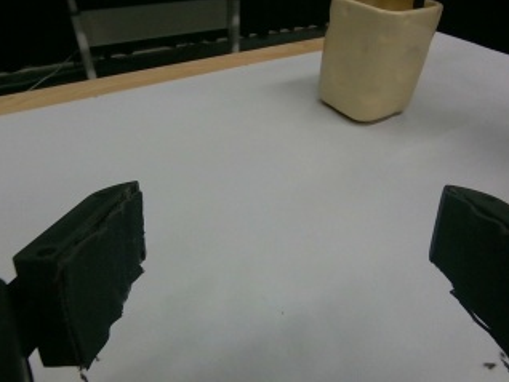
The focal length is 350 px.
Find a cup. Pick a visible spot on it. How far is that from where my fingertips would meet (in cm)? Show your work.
Where the fingertips would meet: at (285, 213), depth ≈ 11.4 cm
Cup: at (381, 31), depth ≈ 30.1 cm
Ahead = object depth − fingertip depth = 30.1 − 11.4 = 18.7 cm
Right of the fingertips ≈ 10.0 cm
Down from the fingertips ≈ -14.7 cm
Total distance = √(ahead² + right² + down²) = √(18.7² + 10.0² + (-14.7)²) = 25.8 cm
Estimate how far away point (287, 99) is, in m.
0.403
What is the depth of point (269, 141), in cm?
33.5
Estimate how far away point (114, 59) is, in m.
2.032
